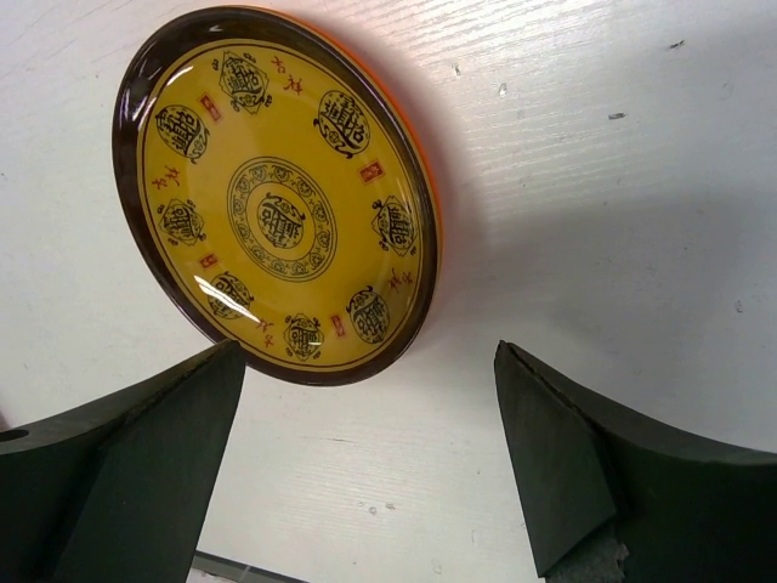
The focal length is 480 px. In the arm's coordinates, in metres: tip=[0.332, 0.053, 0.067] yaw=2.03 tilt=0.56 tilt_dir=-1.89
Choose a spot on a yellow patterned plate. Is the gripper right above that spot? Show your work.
Yellow patterned plate: pixel (273, 179)
Where the gripper would land: (410, 302)
Offset right in the picture ~ -0.065 m
Offset up in the picture ~ 0.036 m
Picture right, in the arm's axes = (cos(yaw), sin(yaw)) = (cos(2.03), sin(2.03)) = (-0.443, 0.896)
Picture up, in the arm's axes = (-sin(yaw), cos(yaw)) = (-0.896, -0.443)
Move = offset right * picture right + offset up * picture up = -0.065 * (-0.443, 0.896) + 0.036 * (-0.896, -0.443) = (-0.003, -0.074) m
Goal = tip + move = (0.332, 0.053) + (-0.003, -0.074) = (0.329, -0.021) m
Distance to move = sqrt((-0.003)**2 + (-0.074)**2) = 0.074 m
Lined up (within 0.02 m)? 0.074 >= 0.02, so no
